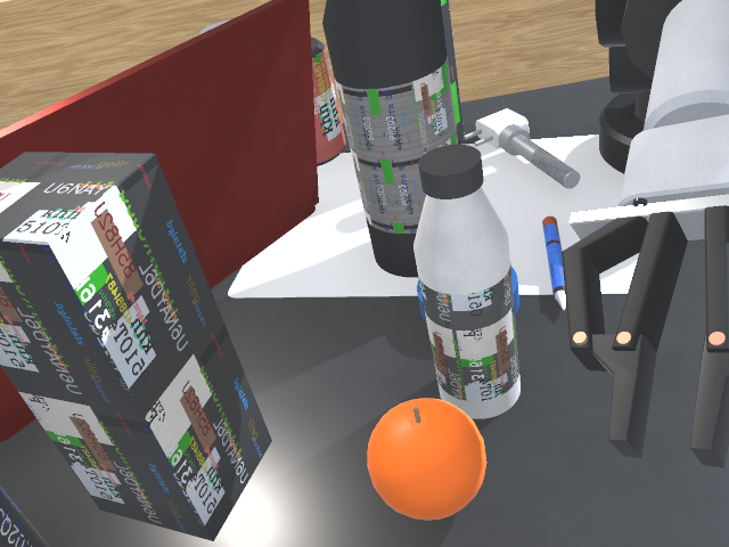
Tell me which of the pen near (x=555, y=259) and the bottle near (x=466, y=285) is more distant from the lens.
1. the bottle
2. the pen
2
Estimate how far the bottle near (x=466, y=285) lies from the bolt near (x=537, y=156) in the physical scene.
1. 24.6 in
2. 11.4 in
2
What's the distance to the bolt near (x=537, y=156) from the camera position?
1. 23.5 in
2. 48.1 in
1
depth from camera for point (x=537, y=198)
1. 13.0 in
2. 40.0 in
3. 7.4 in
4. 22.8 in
4
